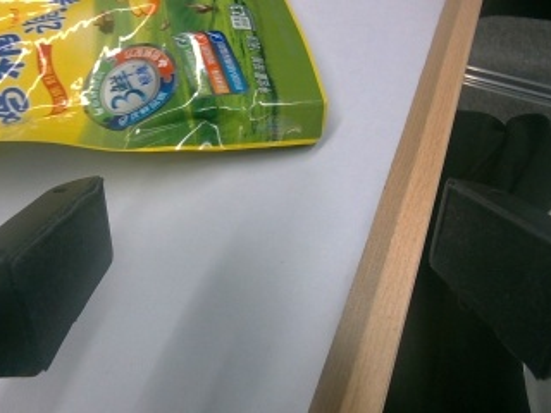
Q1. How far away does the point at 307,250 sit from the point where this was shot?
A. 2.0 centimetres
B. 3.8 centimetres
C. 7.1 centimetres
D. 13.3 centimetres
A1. D

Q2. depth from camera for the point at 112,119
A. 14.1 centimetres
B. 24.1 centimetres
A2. A

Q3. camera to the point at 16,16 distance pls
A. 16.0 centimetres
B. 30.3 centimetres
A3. A

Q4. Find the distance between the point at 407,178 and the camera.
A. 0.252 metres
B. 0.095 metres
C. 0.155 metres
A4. C

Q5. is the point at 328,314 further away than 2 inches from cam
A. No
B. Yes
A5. B

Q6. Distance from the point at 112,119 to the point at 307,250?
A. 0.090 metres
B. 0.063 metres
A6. A

